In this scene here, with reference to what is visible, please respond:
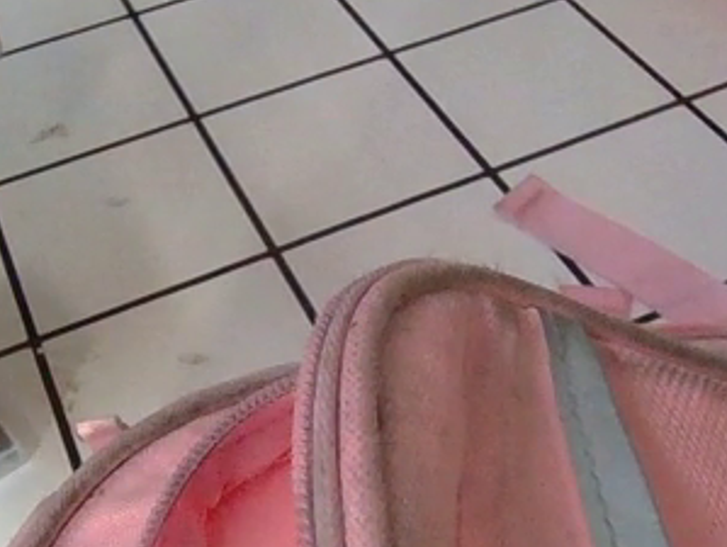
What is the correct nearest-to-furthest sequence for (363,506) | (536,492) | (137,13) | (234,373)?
1. (363,506)
2. (536,492)
3. (234,373)
4. (137,13)

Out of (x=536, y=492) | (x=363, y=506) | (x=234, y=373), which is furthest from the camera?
(x=234, y=373)

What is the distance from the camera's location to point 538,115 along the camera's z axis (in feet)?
1.460

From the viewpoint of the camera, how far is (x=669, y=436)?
0.159 m

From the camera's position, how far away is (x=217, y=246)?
0.398m

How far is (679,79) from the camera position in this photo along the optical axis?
0.457 m

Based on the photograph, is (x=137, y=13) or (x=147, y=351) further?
(x=137, y=13)

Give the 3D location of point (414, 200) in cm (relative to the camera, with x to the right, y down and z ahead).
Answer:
(2.1, -3.0, 41.0)

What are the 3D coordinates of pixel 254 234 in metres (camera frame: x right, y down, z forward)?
(-0.045, -0.015, 0.402)

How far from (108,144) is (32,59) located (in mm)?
87

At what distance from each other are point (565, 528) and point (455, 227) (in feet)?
0.871

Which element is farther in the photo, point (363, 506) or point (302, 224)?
point (302, 224)

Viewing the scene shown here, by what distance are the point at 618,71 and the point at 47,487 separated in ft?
1.034

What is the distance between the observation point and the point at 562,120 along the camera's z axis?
1.448 feet

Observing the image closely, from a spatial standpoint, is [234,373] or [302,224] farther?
[302,224]

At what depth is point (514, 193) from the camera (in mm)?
407

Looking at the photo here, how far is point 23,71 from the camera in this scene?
1.623ft

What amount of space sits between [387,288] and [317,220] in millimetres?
283

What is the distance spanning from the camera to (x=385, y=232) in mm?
398

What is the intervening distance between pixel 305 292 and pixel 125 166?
11.7 cm

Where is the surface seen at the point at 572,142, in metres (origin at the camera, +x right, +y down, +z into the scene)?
(0.091, -0.056, 0.430)

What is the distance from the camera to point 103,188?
42.8 centimetres

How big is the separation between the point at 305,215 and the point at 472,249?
0.072 m
